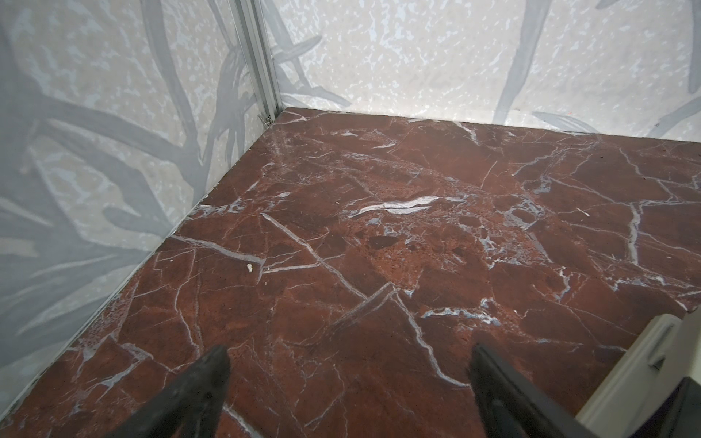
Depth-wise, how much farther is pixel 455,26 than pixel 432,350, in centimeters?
16.2
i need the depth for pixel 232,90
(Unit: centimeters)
38.4
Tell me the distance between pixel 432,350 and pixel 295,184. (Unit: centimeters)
21.1
